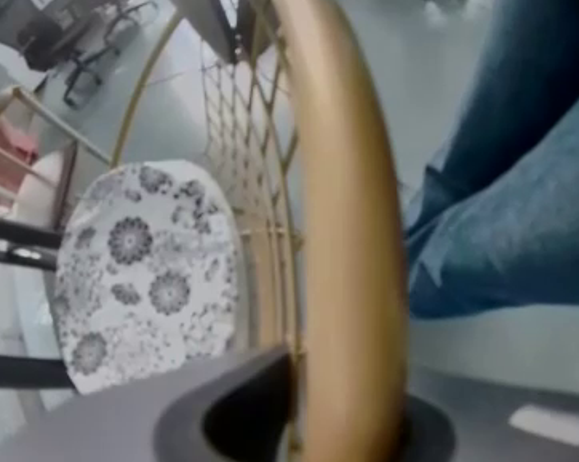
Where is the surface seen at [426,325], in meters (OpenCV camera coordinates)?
(0.452, 0.317, 0.707)

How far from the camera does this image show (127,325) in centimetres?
33.8

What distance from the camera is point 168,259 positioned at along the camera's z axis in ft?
1.156

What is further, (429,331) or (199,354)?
(429,331)

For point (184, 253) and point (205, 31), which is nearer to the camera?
point (205, 31)

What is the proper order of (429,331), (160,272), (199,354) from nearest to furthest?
(199,354)
(160,272)
(429,331)

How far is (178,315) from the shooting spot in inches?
12.60

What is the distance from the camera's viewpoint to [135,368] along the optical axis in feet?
0.989

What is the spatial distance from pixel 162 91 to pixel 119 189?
1.422m

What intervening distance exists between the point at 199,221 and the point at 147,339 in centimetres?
19.9

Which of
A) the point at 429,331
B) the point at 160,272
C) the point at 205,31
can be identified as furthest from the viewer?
the point at 429,331

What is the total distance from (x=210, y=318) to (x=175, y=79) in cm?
170.0

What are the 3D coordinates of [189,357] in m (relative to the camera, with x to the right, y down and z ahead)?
(-0.133, 0.169, 0.289)

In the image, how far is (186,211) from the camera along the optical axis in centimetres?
35.2

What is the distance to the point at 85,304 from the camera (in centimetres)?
35.9

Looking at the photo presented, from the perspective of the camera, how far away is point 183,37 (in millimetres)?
1491

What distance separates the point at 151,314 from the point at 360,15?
1802mm

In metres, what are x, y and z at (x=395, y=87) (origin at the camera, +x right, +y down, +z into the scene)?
(0.498, -0.679, 0.973)

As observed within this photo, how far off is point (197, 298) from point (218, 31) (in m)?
0.304

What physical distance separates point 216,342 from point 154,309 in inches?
5.20

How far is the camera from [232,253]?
31.0 cm

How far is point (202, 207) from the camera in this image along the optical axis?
13.47 inches
